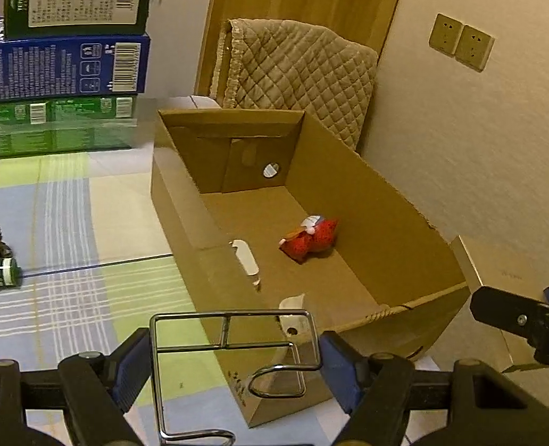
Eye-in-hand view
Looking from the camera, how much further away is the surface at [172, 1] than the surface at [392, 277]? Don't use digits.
forty-six centimetres
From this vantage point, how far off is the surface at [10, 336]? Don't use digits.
thirty centimetres
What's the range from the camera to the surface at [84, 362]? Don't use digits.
nine centimetres
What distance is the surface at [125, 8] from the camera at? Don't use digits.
forty-six centimetres
